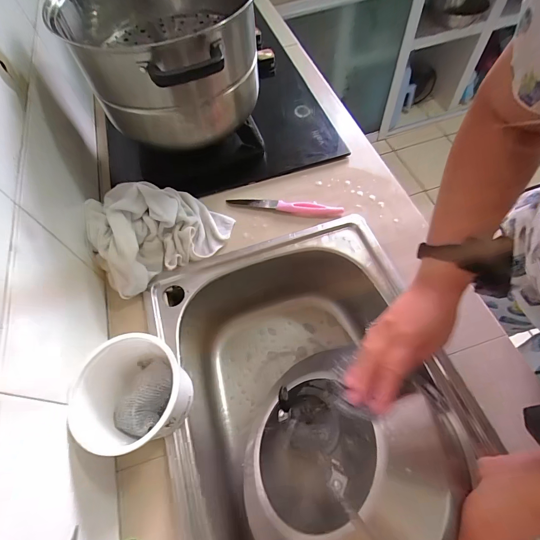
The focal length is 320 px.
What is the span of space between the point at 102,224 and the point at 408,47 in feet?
5.568

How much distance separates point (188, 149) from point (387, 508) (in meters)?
0.575

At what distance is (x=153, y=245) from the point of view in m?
0.494

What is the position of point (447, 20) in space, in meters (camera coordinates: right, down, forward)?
(0.843, -1.189, 1.506)

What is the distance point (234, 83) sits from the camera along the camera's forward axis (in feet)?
1.585

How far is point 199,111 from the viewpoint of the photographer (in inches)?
18.76

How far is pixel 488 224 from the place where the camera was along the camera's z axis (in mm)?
372

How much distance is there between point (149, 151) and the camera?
1.737 ft

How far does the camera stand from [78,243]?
1.430 ft

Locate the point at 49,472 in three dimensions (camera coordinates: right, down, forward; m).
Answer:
(-0.219, 0.201, 0.314)

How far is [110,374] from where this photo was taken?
0.376 metres

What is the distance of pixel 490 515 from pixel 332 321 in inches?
13.89

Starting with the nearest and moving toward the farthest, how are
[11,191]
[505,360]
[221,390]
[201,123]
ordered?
1. [11,191]
2. [505,360]
3. [201,123]
4. [221,390]

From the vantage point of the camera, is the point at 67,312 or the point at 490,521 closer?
the point at 490,521

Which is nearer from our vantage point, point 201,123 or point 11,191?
point 11,191

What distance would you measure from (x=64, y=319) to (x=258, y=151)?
1.394 ft

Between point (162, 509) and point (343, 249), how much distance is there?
0.405m

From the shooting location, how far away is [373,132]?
1.787 metres

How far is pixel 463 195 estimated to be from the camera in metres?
0.382

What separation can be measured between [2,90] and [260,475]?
568 millimetres

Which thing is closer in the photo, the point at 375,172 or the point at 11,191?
the point at 11,191

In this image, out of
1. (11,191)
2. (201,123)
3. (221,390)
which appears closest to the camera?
(11,191)

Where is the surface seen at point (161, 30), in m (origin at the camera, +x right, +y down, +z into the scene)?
(-0.187, -0.413, 0.545)
